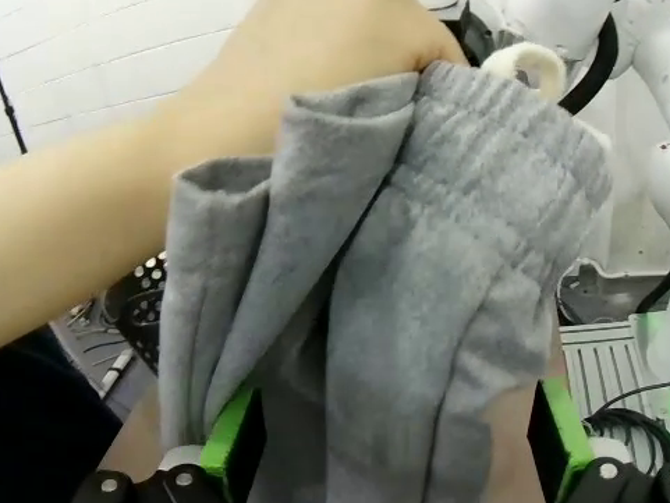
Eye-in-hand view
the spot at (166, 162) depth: 15.7 centimetres
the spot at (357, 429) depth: 11.9 centimetres
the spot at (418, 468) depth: 11.5 centimetres
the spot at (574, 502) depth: 7.9 centimetres
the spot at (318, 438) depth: 13.5 centimetres
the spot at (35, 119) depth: 202.9 centimetres
